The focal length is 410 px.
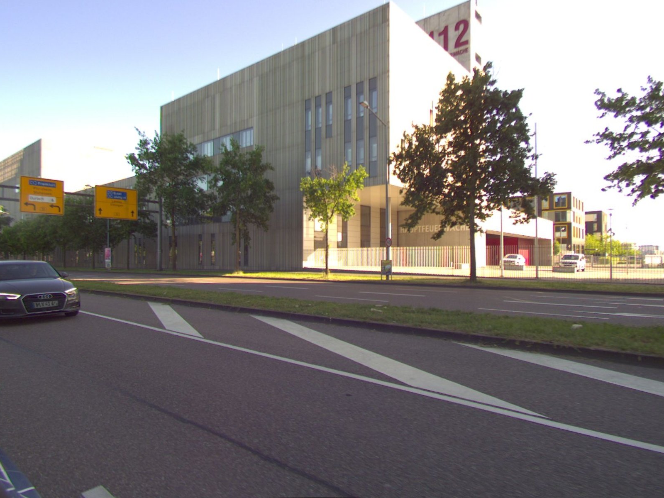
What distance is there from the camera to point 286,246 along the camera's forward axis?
40.6 m

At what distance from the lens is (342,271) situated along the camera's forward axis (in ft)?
119

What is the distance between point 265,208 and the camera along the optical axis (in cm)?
3537

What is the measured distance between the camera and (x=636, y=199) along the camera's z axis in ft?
57.2

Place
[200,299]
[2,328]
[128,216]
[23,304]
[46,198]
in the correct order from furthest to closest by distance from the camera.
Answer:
[128,216]
[46,198]
[200,299]
[23,304]
[2,328]

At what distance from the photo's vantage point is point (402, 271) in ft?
112

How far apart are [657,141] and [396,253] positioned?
3468 centimetres

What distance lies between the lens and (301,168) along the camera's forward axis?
39452mm

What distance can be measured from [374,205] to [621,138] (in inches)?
1200

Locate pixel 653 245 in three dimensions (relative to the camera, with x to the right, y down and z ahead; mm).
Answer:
(17446, -198, 22988)

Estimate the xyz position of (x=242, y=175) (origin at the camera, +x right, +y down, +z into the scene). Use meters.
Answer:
(-7.86, -6.27, 35.97)

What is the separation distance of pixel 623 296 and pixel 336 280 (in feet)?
49.7

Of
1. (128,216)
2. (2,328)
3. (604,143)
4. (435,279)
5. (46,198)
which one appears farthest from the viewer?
(128,216)

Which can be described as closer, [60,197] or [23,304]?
[23,304]

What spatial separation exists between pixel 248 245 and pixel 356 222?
1209 centimetres

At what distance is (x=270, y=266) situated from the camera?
42.1 metres

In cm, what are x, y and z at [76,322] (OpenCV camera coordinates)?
(-571, 160, 912)

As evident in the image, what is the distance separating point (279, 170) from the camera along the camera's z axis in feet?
135

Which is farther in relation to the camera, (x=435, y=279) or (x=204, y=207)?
(x=204, y=207)

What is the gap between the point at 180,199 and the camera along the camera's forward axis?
3899cm

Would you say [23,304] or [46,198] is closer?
[23,304]

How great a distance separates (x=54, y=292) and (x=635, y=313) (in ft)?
47.7

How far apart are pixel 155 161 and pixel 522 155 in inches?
1277
